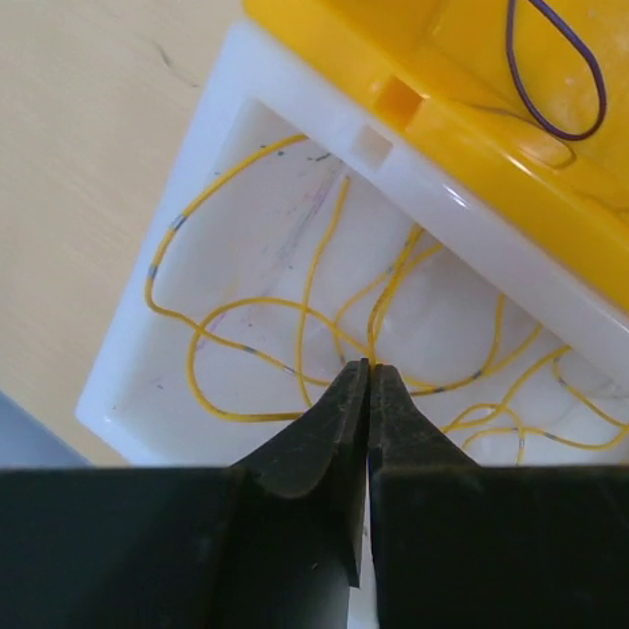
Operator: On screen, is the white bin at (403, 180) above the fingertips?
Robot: yes
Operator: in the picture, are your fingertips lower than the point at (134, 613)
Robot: no
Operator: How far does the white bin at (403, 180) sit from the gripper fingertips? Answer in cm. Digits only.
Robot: 6.9
